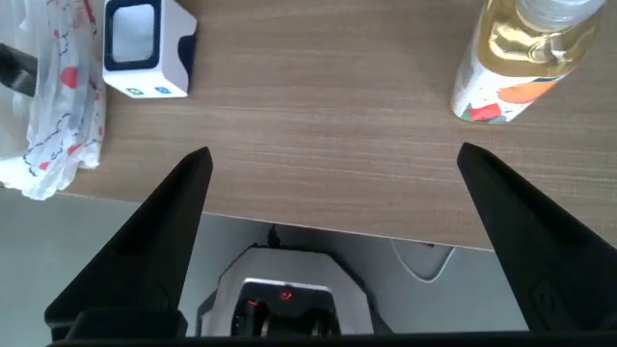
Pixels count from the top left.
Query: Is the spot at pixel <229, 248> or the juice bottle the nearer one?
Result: the juice bottle
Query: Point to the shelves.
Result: shelves not found
